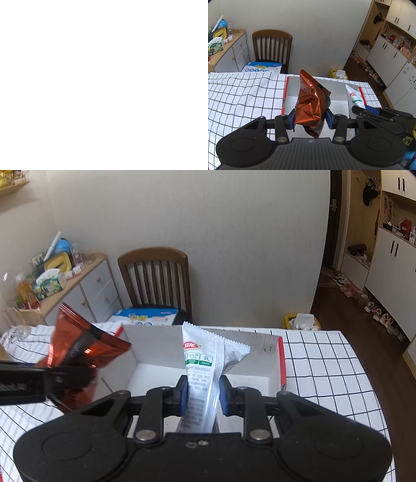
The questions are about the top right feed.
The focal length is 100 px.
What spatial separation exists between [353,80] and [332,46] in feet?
3.26

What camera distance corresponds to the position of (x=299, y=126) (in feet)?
0.98

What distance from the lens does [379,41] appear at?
1.68 meters

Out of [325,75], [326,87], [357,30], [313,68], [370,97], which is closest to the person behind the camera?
[326,87]

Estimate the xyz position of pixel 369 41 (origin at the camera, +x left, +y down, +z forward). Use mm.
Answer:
(-1729, -1355, 2260)

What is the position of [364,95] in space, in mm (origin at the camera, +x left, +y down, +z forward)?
(-294, 44, 474)

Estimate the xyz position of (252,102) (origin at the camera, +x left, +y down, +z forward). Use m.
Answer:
(0.223, 0.056, 0.323)

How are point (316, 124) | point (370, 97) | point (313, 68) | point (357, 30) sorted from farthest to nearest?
1. point (313, 68)
2. point (357, 30)
3. point (370, 97)
4. point (316, 124)

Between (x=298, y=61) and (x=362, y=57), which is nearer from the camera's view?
(x=298, y=61)

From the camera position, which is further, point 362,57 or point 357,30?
point 362,57

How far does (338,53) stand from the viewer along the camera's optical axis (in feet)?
3.72

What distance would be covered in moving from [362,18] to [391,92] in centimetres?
155.2

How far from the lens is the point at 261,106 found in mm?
322

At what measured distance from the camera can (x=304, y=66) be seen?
1.22m

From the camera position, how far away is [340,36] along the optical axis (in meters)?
0.95

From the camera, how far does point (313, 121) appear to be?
115mm

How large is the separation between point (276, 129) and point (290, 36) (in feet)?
2.82

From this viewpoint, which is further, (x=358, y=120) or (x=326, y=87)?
(x=326, y=87)

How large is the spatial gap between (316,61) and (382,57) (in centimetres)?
164.8

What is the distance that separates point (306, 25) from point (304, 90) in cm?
91.6

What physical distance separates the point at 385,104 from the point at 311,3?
6.734 ft

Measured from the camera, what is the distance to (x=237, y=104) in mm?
294

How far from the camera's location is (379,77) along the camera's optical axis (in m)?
1.90
